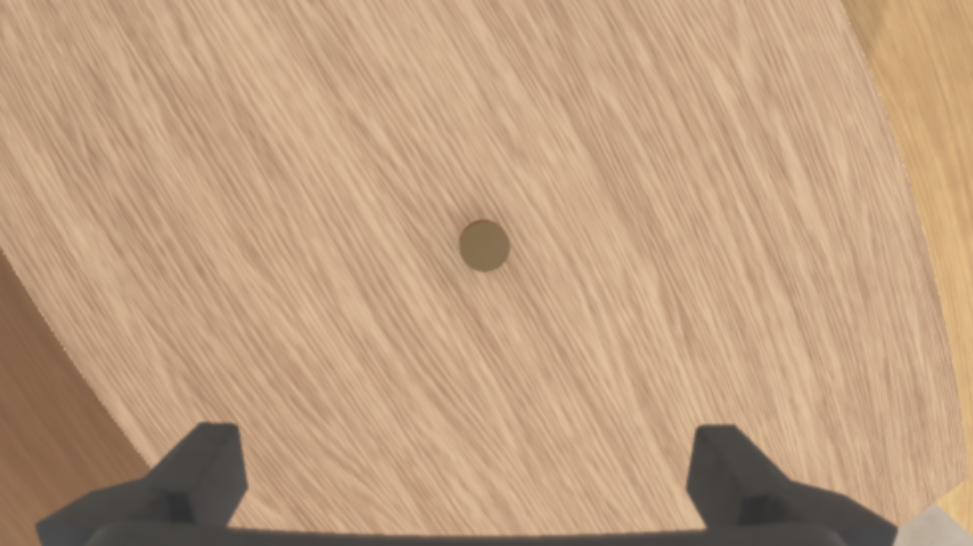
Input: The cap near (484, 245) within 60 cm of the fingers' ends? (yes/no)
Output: Yes
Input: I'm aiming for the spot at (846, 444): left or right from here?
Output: right
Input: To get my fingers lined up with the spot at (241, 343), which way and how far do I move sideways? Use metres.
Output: left by 0.148
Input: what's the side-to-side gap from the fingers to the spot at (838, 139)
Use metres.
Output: right by 0.252
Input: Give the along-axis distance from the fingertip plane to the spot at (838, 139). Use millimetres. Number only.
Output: 289
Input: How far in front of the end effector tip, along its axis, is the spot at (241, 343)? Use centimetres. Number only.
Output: 27.2
